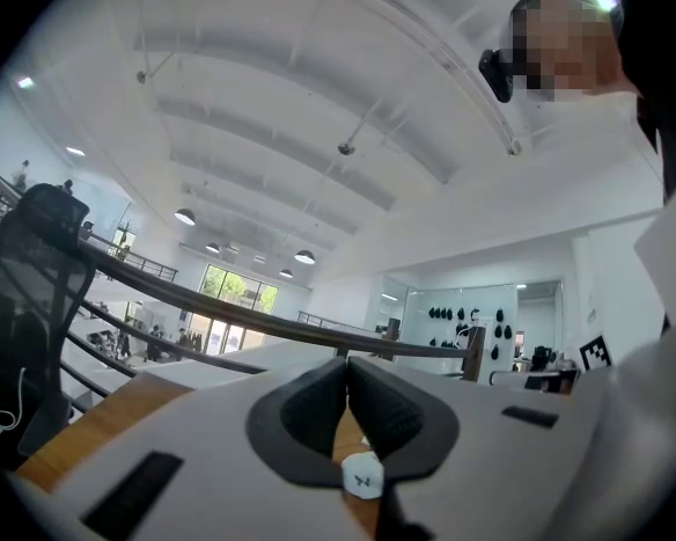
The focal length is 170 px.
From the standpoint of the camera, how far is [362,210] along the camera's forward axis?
4.327 meters

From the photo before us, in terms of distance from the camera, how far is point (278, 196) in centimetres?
435.7

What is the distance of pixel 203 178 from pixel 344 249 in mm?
4790

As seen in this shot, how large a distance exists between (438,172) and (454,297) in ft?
9.733

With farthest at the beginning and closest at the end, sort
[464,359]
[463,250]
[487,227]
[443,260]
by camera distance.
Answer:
[443,260] → [463,250] → [487,227] → [464,359]

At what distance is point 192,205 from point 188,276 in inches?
106.85

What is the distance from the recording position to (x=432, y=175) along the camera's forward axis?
247.9 cm

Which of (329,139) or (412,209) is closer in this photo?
(329,139)

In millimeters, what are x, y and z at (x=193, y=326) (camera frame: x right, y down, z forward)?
(-6332, 2412, 6266)

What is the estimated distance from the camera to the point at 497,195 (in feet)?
5.687

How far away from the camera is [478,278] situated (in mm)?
3288

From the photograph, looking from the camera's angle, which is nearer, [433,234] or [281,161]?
[433,234]

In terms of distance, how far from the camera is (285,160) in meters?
3.293

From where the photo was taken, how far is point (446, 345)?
3538 millimetres

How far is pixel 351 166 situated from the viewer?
10.309 ft

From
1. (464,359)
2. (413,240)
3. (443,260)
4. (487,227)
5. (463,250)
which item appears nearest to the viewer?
(464,359)

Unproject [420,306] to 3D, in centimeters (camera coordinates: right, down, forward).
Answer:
(234.8, 102.4, 460.3)

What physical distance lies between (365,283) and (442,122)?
11.911ft

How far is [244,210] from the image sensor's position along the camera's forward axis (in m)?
5.120

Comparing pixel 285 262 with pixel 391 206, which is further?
pixel 285 262

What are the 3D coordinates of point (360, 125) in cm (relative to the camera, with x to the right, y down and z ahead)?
(25.6, -174.6, 173.9)

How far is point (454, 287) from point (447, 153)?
313.3 centimetres

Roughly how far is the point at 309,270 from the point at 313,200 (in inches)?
129.63
